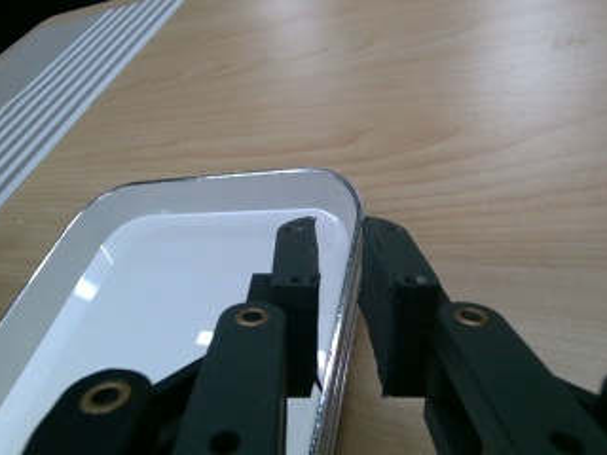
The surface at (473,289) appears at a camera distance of 15.1 cm.
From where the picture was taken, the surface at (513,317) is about 14.0 cm away.
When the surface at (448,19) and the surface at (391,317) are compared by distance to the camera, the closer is the surface at (391,317).
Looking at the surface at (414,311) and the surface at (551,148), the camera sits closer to the surface at (414,311).
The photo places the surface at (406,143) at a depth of 21.2 cm.
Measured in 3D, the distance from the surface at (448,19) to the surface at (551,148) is 14.1 cm.
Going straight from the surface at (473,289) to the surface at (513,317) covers 1.6 cm.
